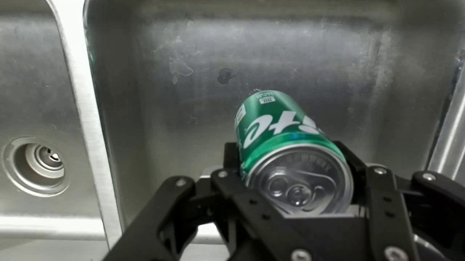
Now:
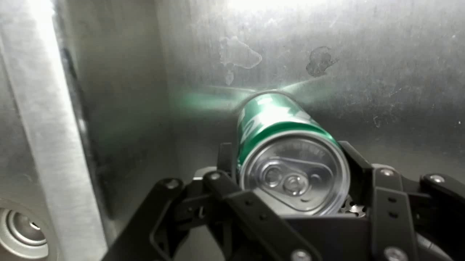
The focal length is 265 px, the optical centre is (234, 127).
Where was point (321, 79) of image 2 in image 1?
[225, 85]
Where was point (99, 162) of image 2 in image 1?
[105, 122]
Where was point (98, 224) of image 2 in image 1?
[103, 146]
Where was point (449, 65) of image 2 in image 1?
[293, 84]
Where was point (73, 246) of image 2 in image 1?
[93, 154]
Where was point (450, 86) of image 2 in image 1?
[294, 95]
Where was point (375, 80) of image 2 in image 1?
[255, 88]
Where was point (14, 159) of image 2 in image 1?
[46, 115]
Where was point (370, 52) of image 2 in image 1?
[251, 73]
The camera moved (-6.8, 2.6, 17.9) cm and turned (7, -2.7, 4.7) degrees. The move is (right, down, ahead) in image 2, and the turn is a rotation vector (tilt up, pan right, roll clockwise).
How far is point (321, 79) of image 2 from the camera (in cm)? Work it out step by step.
In image 1: (225, 85)
Lens distortion: small
Corrected for the turn = (225, 85) rotated by (-7, 2.7, -4.7) degrees = (235, 118)
Parallax in x = 235 - 321 = -86 px
Pixels from centre = 235 - 234 = 1 px
Depth = (focal length * move right - pixels from centre * move ahead) / parallax = (265 * (-6.8) - 1 * 17.9) / (-86) = (-1802 - 17.9) / (-86) = -1819.9 / (-86) = 21.2 cm
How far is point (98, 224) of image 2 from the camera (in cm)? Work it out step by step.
In image 1: (103, 146)
Lens distortion: small
Corrected for the turn = (103, 146) rotated by (-7, 2.7, -4.7) degrees = (119, 188)
Parallax in y = 188 - 224 = -36 px
Pixels from centre = 188 - 127 = 61 px
Depth = (focal length * move down - pixels from centre * move ahead) / parallax = (265 * 2.6 - 61 * 17.9) / (-36) = (689 - 1091.9) / (-36) = -402.9 / (-36) = 11.2 cm
